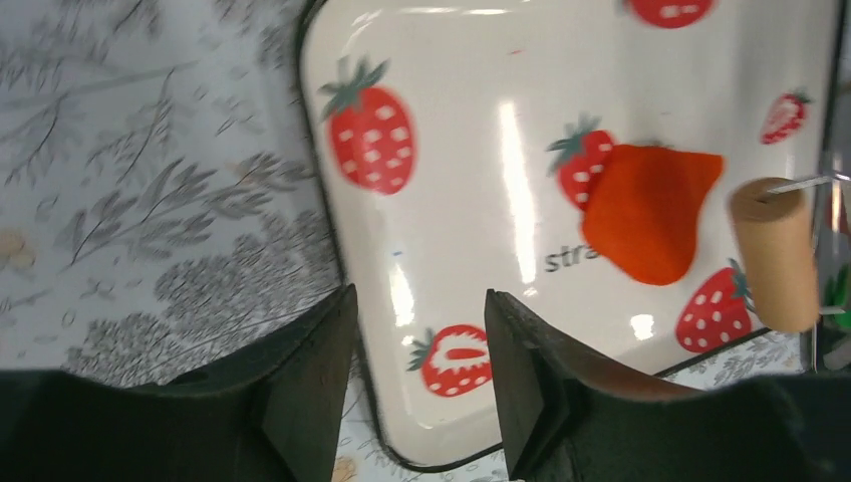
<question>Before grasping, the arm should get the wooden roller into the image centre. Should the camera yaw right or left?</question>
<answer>right</answer>
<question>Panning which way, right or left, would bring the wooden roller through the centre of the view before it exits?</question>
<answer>right</answer>
